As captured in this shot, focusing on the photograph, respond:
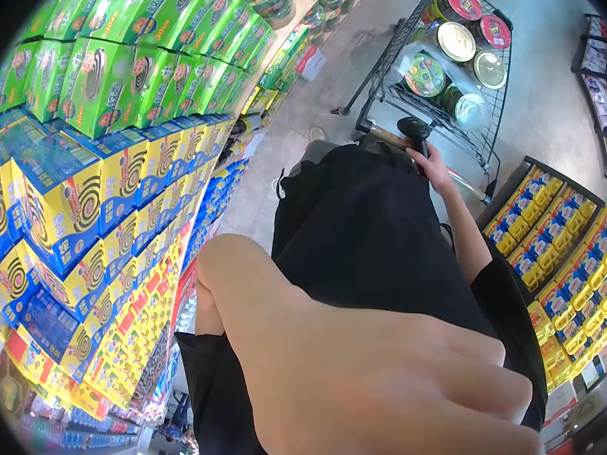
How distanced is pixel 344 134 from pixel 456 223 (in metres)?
1.108

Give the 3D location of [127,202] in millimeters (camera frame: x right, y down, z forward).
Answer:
(-310, -47, 325)

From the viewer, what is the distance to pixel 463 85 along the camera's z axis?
52.6 cm

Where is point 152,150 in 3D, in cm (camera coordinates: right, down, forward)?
(-25.3, -13.0, 31.5)

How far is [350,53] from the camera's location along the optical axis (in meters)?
1.095

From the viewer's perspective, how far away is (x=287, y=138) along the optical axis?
139.4 centimetres

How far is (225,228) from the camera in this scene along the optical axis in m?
1.738

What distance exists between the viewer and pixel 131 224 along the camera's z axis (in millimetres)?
366

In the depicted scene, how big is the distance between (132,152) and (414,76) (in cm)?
75.7

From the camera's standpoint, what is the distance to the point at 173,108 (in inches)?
14.21

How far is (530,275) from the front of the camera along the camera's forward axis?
0.887 m

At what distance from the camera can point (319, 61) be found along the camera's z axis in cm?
93.4

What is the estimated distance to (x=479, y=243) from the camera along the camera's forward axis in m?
0.357

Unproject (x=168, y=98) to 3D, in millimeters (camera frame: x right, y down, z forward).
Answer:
(-244, -231, 320)

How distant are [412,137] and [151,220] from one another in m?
0.633
